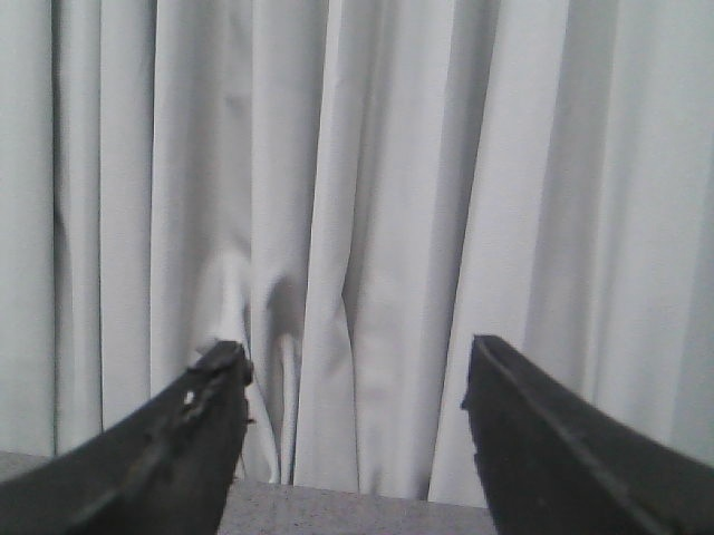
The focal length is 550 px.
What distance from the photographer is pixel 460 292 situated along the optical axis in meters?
0.633

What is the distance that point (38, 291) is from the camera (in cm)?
67.2

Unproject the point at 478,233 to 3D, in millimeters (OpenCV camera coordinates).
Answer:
(135, -13, 619)

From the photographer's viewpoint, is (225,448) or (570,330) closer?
(225,448)

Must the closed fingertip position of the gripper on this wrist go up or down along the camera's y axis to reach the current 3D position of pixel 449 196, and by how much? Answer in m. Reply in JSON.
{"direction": "up", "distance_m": 0.088}

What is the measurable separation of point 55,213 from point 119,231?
0.102m

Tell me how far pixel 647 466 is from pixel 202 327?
66.2 cm

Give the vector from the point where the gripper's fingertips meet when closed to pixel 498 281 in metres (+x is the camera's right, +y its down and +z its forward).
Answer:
(0.156, 0.007, 0.495)

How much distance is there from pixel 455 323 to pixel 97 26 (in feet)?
1.746

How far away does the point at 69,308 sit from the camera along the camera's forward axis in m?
0.679

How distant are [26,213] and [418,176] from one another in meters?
0.465

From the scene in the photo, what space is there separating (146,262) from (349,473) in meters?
0.346

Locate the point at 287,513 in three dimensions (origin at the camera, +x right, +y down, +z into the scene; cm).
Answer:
(-7.6, 28.9, 59.8)

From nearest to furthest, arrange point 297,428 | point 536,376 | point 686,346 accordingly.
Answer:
1. point 536,376
2. point 686,346
3. point 297,428

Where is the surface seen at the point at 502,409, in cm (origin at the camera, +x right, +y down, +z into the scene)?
(2.5, 2.8, 9.4)

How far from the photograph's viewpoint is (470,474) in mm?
637

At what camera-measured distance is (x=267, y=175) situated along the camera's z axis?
0.632 metres

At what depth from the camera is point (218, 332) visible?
683 millimetres

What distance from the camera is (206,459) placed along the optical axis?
85 millimetres

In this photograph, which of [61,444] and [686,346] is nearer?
[686,346]

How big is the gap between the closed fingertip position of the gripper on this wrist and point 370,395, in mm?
570

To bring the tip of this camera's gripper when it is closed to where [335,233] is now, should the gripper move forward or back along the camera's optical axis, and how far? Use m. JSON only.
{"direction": "forward", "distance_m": 0.506}

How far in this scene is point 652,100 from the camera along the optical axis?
596mm

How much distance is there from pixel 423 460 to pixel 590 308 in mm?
264

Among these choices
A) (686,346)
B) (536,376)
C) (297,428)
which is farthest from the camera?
(297,428)

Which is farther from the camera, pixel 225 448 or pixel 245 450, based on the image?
pixel 245 450

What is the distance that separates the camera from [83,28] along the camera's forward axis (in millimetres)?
628
